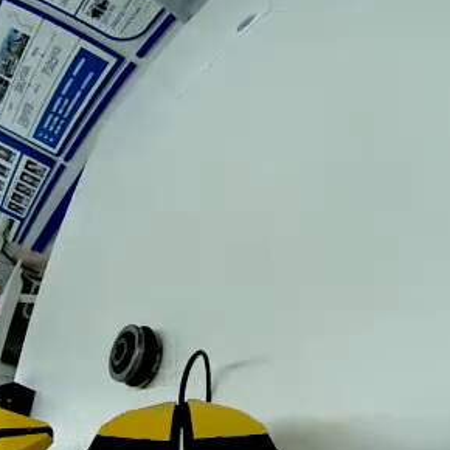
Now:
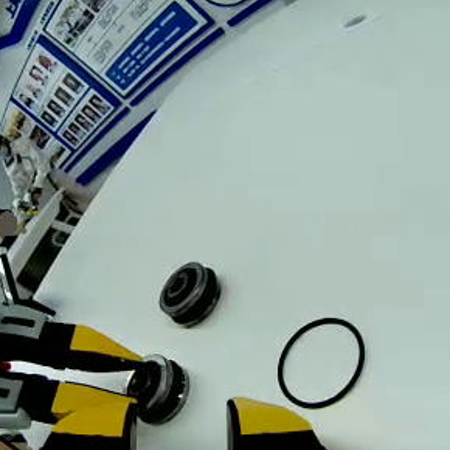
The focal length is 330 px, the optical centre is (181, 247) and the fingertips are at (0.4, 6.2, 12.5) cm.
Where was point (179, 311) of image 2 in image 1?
[128, 375]
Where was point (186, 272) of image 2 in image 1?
[125, 336]
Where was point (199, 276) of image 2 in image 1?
[136, 337]
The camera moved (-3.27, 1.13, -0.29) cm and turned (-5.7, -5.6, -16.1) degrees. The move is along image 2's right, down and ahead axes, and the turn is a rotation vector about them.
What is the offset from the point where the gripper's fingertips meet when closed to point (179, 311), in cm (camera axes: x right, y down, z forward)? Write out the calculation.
Same point in image 1: (128, 375)
Lens distortion: too large to triangulate
Depth by eye ≈ 21.2 cm
Right of the camera = (x − centre x) × depth ÷ focal length = (179 − 181) × 21.2 ÷ 330 = -0.1 cm
Down from the camera = (y − centre y) × depth ÷ focal length = (311 − 247) × 21.2 ÷ 330 = 4.1 cm
From the fingertips = (right, down, depth) − fingertips = (-0.1, 4.1, 21.2) − (0.4, 6.2, 12.5) = (-0.5, -2.1, 8.7) cm
If I closed now, would that point be between the fingertips? no
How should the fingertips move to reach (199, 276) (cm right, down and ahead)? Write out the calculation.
Same point in image 1: (136, 337)
Lens distortion: small
Without the rotation = (136, 337) rotated by (5.7, 5.6, 16.1) degrees = (151, 291)
Shift in x = 151 − 199 = -48 px
Pixels from centre = 151 − 181 = -30 px
Depth = (focal length × move right − pixels from centre × move ahead) ÷ shift = (330 × (-3.27) − (-30) × (-0.29)) ÷ (-48) = (-1079.1 − 8.7) ÷ (-48) = -1087.8 ÷ (-48) = 22.7 cm
Right of the camera = (x − centre x) × depth ÷ focal length = (199 − 181) × 22.7 ÷ 330 = 1.2 cm
Down from the camera = (y − centre y) × depth ÷ focal length = (276 − 247) × 22.7 ÷ 330 = 2.0 cm
From the fingertips = (right, down, depth) − fingertips = (1.2, 2.0, 22.7) − (0.4, 6.2, 12.5) = (0.8, -4.2, 10.2) cm
If I closed now, would that point be between the fingertips? no
